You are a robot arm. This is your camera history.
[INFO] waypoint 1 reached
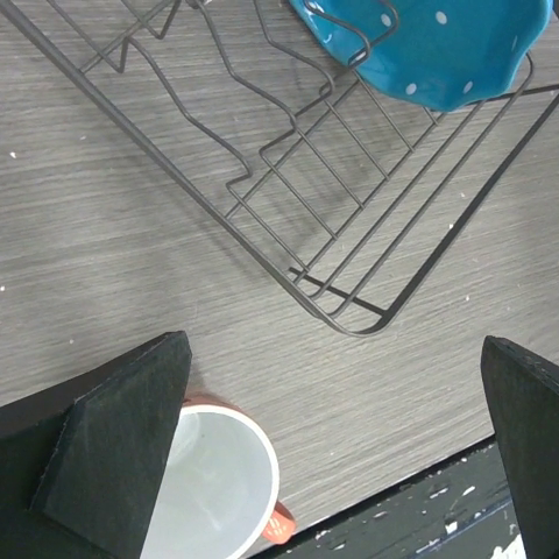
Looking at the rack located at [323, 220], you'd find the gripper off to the right in this shot.
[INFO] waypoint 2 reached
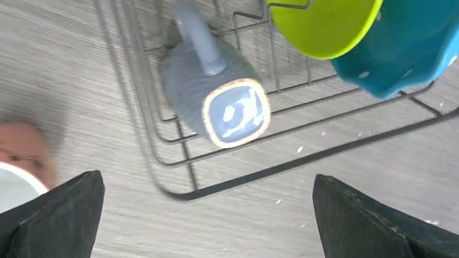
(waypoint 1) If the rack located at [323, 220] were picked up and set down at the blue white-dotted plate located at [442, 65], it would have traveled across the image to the right.
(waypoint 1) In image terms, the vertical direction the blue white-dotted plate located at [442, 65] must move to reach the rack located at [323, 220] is down.
